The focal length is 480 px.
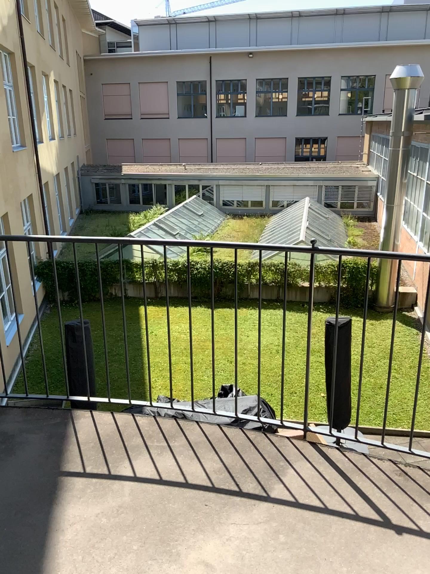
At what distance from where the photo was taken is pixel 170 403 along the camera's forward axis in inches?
109

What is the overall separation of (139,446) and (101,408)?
16.6 inches

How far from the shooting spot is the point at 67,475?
2.23 m

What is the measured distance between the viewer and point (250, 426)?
2539mm

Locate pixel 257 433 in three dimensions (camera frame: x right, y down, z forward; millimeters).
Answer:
(228, 796, 2502)

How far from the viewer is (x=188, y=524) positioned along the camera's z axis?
6.43ft

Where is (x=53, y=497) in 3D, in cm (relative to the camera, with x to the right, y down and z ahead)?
(-71, 96, 211)

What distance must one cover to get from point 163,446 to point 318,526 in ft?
2.80

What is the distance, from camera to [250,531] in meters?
1.92

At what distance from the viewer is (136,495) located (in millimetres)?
2117

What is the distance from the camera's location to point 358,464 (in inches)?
89.2

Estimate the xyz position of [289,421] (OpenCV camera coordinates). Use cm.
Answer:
(40, 76, 256)

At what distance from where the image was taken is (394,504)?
2021 millimetres

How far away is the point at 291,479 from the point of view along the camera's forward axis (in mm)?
2178
